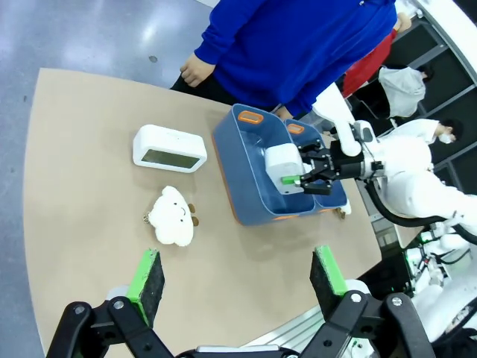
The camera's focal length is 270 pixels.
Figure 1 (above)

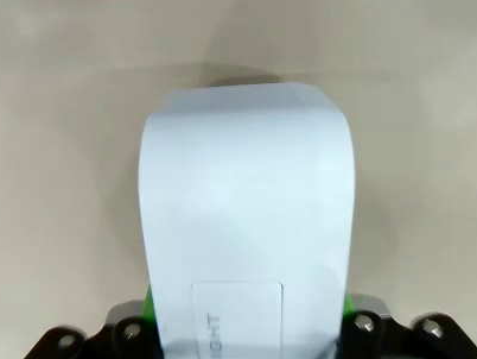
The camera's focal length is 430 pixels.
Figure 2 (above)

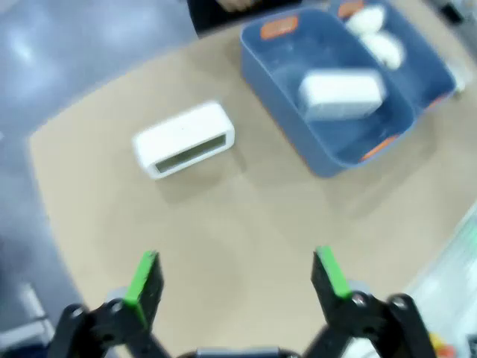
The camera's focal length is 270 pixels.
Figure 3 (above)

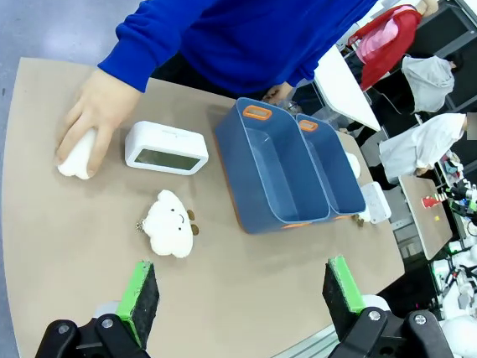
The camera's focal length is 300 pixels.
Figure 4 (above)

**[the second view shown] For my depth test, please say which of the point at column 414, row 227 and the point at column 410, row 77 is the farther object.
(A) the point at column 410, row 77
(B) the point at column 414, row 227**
(B) the point at column 414, row 227

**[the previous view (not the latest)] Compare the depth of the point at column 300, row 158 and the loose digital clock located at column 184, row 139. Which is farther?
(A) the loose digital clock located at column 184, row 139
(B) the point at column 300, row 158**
(B) the point at column 300, row 158

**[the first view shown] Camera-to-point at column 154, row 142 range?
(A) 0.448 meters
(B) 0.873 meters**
(A) 0.448 meters

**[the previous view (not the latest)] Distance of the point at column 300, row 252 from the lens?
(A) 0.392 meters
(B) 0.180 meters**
(A) 0.392 meters

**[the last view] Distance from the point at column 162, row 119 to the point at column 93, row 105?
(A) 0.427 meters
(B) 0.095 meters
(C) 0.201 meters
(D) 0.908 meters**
(C) 0.201 meters

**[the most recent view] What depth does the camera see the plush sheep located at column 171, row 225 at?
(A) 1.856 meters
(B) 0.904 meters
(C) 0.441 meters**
(C) 0.441 meters

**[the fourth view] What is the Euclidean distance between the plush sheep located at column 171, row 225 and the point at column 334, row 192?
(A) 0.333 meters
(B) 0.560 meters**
(B) 0.560 meters

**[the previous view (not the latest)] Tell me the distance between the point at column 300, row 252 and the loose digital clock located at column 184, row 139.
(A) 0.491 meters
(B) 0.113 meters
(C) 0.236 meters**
(C) 0.236 meters

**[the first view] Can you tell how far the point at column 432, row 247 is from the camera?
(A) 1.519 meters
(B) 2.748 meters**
(A) 1.519 meters

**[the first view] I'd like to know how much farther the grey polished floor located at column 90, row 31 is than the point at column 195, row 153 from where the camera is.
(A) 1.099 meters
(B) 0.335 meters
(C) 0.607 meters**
(A) 1.099 meters

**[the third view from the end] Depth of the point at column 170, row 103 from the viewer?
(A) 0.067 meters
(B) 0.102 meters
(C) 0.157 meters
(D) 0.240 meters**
(B) 0.102 meters

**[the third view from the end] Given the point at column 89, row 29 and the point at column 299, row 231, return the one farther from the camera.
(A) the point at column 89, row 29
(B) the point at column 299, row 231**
(A) the point at column 89, row 29

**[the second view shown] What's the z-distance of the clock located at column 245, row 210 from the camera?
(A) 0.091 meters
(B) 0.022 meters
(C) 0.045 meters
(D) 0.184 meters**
(A) 0.091 meters

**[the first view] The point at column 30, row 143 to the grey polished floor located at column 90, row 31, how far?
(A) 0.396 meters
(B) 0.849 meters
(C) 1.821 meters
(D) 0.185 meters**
(C) 1.821 meters

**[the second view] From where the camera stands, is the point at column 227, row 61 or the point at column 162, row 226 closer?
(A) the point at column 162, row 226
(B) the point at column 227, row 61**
(A) the point at column 162, row 226

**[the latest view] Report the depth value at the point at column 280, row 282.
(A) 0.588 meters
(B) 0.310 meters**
(A) 0.588 meters

